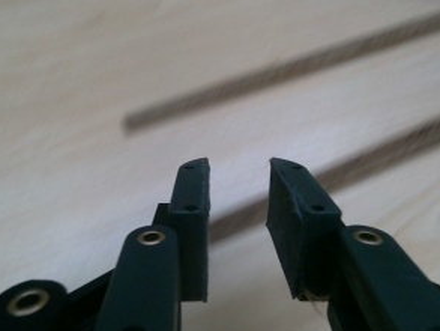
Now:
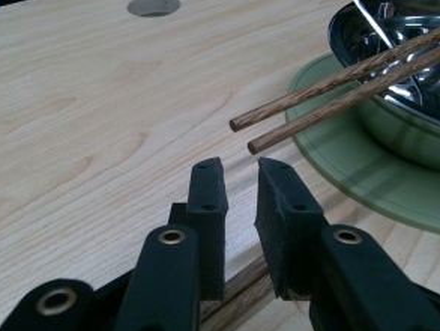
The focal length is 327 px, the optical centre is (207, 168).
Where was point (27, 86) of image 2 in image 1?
out of view
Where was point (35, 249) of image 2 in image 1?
[284, 5]
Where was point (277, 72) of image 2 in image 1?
out of view
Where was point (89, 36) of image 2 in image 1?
out of view
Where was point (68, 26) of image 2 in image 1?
out of view
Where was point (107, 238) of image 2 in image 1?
[325, 7]
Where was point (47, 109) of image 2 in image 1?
out of view
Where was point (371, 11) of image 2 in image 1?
out of view
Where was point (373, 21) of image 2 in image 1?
out of view
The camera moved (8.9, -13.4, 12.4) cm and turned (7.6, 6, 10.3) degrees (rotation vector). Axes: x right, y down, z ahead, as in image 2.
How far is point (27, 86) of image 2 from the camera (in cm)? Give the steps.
Same point in image 1: out of view, so can't triangulate
Estimated depth: about 22.8 cm
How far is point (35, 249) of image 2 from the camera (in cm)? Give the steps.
Same point in image 1: (284, 5)
Lens distortion: small
With the camera's turn undone = (284, 5) rotated by (-7.6, -6, -10.3) degrees = (221, 51)
Parallax in y = 51 - 249 = -198 px
Pixels from centre = 51 - 168 = -117 px
Depth = (focal length * move down - pixels from centre * move ahead) / parallax = (327 * (-13.4) - (-117) * 12.4) / (-198) = (-4381.8 - (-1450.8)) / (-198) = -2931 / (-198) = 14.8 cm
